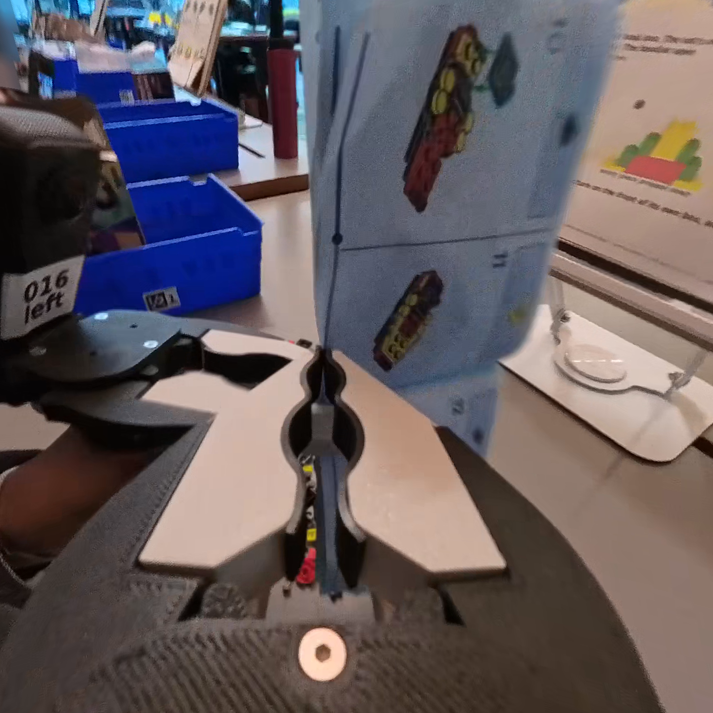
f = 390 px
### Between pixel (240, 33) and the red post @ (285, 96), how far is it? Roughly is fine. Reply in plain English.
Measured point to point, the red post @ (285, 96) and pixel (240, 33) are 367cm apart.

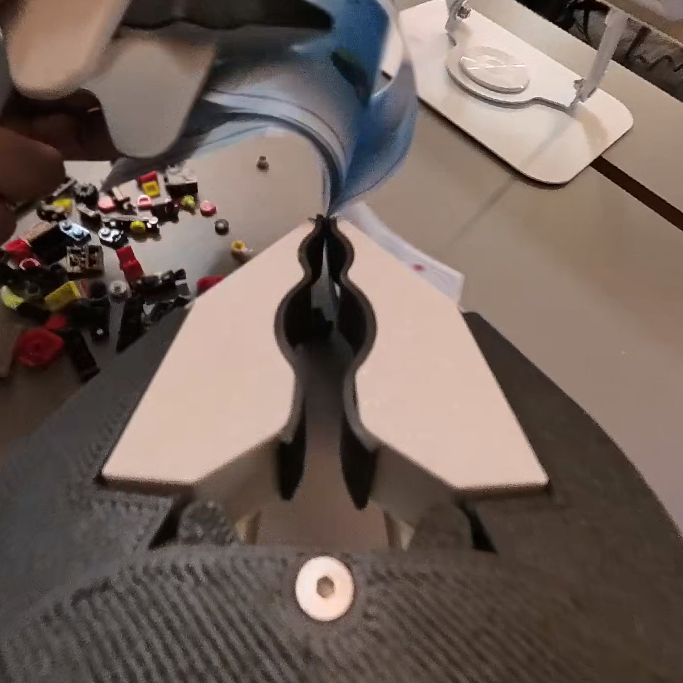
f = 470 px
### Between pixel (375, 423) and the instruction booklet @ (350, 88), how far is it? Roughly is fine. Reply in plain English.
Measured point to point, the instruction booklet @ (350, 88) and pixel (375, 423) are 11cm apart.

